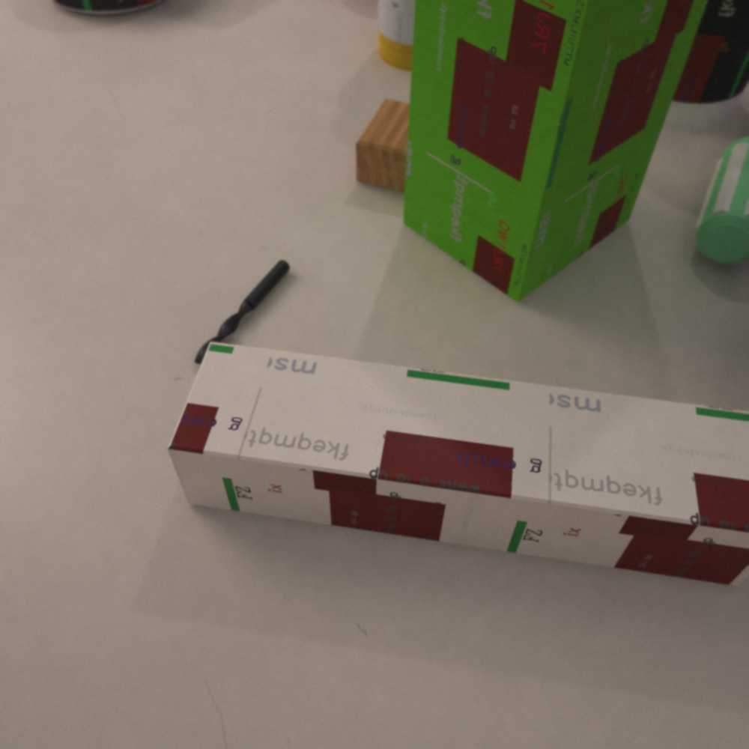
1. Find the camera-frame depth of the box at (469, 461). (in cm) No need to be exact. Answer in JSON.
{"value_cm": 21}
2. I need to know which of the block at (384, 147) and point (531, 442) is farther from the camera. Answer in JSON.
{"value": "block at (384, 147)"}
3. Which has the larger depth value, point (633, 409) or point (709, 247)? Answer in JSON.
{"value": "point (709, 247)"}
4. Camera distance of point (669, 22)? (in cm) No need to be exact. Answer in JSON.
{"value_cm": 24}
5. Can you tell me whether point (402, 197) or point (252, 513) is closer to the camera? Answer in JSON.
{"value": "point (252, 513)"}
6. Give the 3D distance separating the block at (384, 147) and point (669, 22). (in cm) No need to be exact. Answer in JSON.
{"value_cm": 13}
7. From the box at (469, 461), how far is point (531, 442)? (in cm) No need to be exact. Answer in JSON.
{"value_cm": 2}
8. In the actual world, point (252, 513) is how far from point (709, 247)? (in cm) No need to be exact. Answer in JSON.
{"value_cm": 22}
